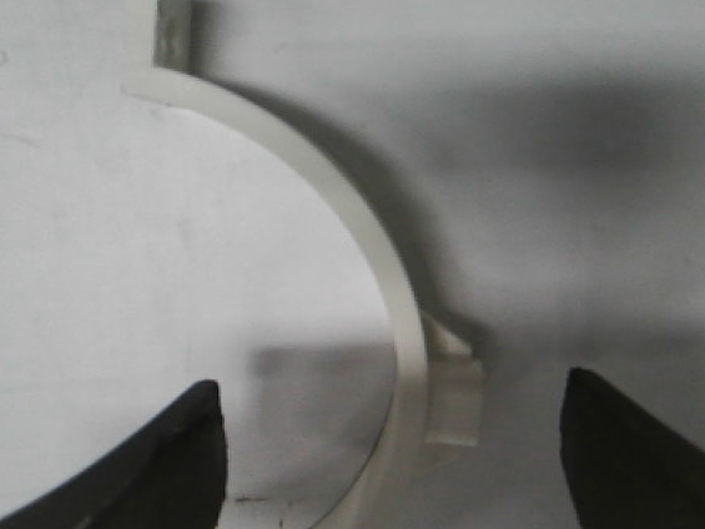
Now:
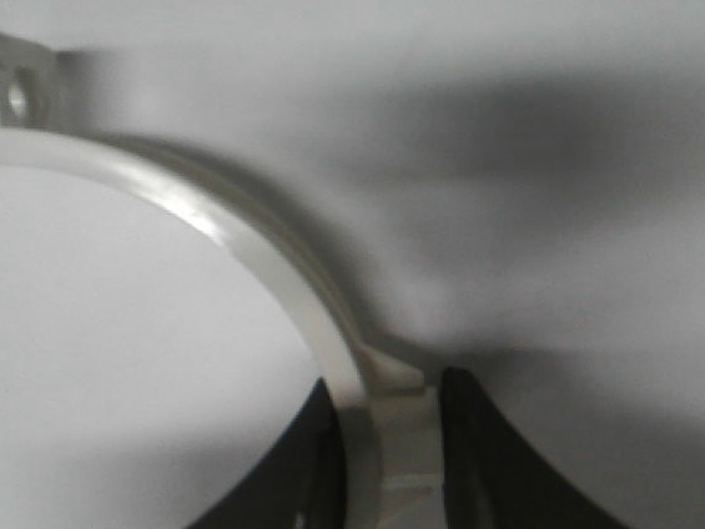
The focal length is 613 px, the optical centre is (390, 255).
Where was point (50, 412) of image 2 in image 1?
out of view
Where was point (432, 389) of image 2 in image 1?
on the gripper
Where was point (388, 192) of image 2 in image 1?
out of view
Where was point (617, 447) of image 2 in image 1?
out of view
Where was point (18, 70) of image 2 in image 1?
moved
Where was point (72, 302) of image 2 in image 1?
out of view
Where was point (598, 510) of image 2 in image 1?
on the gripper
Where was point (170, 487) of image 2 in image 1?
out of view
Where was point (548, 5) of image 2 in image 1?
out of view
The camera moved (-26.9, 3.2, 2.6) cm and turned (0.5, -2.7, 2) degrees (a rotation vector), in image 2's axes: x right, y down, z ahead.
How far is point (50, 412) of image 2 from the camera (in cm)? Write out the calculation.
In image 1: out of view, so can't triangulate
Depth by eye ≈ 12.0 cm
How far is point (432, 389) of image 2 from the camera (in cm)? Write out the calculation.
In image 1: it moves with the camera, so can't triangulate
Depth by eye ≈ 10.9 cm
